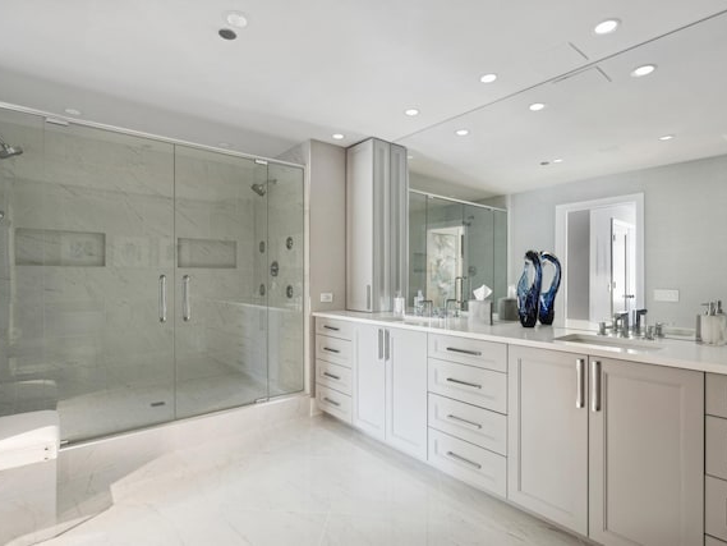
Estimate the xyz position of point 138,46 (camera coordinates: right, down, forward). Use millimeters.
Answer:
(-1185, -1194, 2060)

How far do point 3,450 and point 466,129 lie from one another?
3.19 metres

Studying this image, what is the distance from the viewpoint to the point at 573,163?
2.21m

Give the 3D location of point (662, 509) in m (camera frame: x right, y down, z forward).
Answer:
(1.15, 0.91, 1.45)

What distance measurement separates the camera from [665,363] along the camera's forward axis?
1.44 metres

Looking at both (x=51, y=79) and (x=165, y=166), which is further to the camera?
(x=165, y=166)

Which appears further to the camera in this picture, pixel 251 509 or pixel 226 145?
pixel 226 145

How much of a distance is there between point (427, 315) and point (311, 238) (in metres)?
1.22

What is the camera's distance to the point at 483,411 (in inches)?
80.7

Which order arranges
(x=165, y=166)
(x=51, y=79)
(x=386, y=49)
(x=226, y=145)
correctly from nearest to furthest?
(x=386, y=49) → (x=51, y=79) → (x=165, y=166) → (x=226, y=145)

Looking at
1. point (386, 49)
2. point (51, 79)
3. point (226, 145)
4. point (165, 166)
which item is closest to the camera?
point (386, 49)

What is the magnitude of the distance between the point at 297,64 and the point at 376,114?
0.79 m

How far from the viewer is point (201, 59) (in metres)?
2.17

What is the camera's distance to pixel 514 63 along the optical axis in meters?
2.11

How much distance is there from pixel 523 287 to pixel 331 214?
1.86 meters

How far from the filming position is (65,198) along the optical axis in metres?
2.65

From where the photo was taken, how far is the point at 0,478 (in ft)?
5.82

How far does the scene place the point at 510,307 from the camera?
8.53 feet

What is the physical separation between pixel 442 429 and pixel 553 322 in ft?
3.02

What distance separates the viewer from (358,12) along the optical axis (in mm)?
1749

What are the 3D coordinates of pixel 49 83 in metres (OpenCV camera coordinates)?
(-1.97, -1.18, 2.46)

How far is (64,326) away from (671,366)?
11.3 feet

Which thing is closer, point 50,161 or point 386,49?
point 386,49
